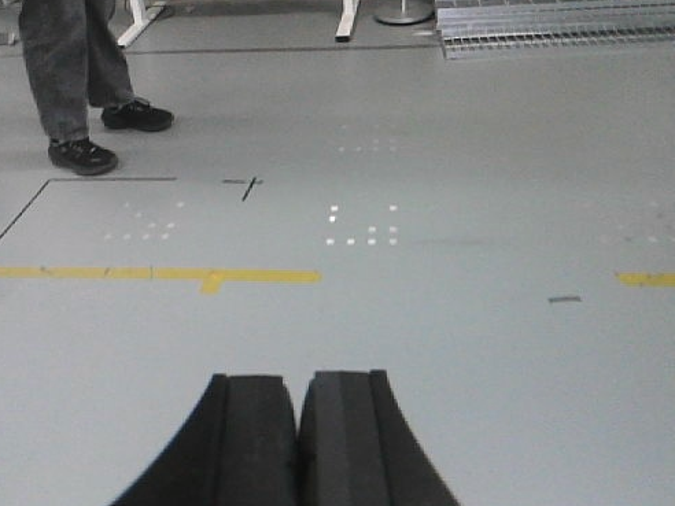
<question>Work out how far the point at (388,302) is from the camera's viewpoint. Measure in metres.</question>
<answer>1.505</answer>
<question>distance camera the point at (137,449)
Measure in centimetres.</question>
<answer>120.8</answer>
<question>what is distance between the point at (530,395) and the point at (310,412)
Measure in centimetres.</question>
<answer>119.1</answer>
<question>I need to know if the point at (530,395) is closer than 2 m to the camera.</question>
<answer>Yes</answer>
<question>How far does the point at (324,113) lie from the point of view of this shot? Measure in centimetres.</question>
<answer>234.0</answer>
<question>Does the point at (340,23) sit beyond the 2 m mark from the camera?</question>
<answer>Yes</answer>
